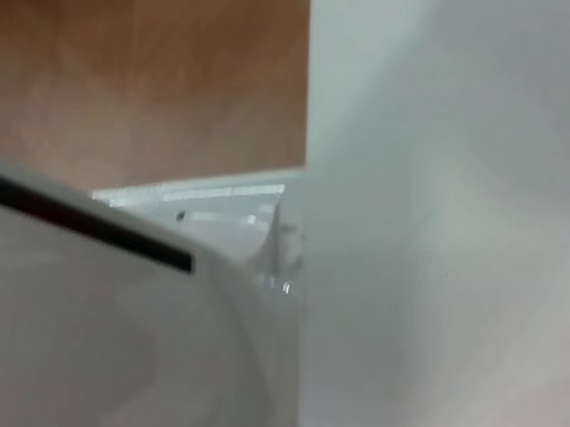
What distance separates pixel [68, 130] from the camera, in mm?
about 1348 mm
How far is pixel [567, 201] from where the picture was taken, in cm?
about 30.3 cm
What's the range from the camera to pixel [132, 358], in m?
about 0.643 m
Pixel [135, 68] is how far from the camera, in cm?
about 130.6 cm
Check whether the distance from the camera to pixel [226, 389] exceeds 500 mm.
yes
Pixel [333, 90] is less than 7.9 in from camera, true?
no
